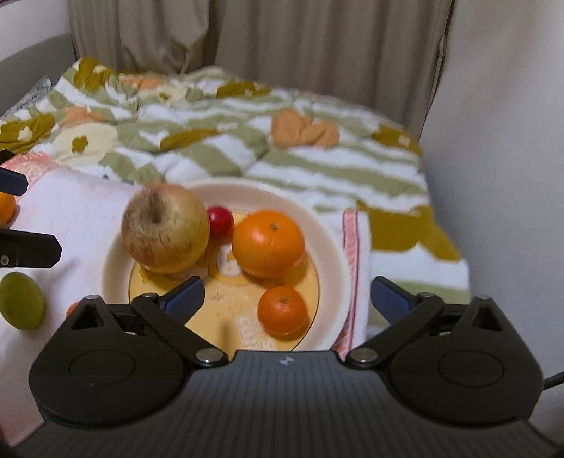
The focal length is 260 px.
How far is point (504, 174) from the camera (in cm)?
49.1
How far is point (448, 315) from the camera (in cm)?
7.7
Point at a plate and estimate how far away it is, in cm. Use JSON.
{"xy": [228, 325], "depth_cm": 18.5}
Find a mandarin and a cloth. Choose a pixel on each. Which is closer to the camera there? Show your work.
Mandarin: at (269, 245), depth ≈ 19.5 cm
Cloth: at (292, 129), depth ≈ 75.4 cm
Comparison: 19.5 < 75.4
Closer: mandarin
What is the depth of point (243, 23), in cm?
99.0
